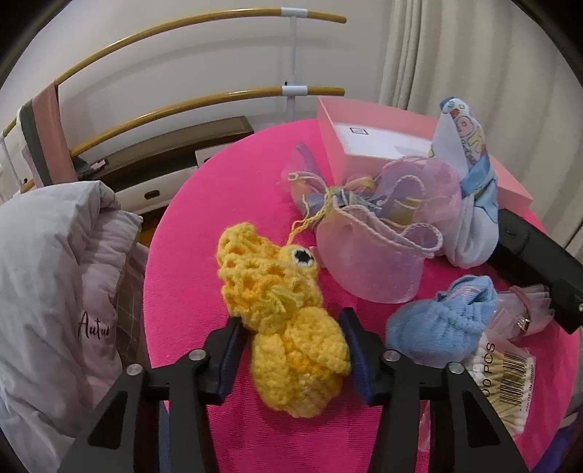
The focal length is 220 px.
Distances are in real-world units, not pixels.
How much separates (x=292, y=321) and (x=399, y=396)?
5.5cm

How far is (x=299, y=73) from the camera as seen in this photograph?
3.061 feet

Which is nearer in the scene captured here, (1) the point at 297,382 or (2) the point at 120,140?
(1) the point at 297,382

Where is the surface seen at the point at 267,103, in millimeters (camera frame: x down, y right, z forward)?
(-818, -111, 1042)

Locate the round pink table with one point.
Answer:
[204, 203]

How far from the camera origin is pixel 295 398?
0.083 m

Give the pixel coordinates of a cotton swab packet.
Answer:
(506, 381)

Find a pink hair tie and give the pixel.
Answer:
(525, 312)

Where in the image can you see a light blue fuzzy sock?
(437,323)

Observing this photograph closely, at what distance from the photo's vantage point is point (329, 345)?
0.087 m

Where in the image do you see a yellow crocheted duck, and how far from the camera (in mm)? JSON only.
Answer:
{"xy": [284, 309], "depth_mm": 96}

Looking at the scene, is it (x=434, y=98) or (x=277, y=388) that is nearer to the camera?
(x=277, y=388)

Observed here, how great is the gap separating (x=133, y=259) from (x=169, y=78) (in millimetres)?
1129

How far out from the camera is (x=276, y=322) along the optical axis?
9.6 cm

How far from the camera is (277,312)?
0.096m

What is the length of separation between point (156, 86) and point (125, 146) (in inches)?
17.20

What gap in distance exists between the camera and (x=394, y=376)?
64mm

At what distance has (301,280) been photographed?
104 millimetres

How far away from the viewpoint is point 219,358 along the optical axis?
0.253ft

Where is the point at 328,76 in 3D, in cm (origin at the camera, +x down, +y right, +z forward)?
(-96.2, 21.7, 94.8)

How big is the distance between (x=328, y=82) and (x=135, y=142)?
1191 mm

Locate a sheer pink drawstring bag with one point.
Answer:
[379,247]
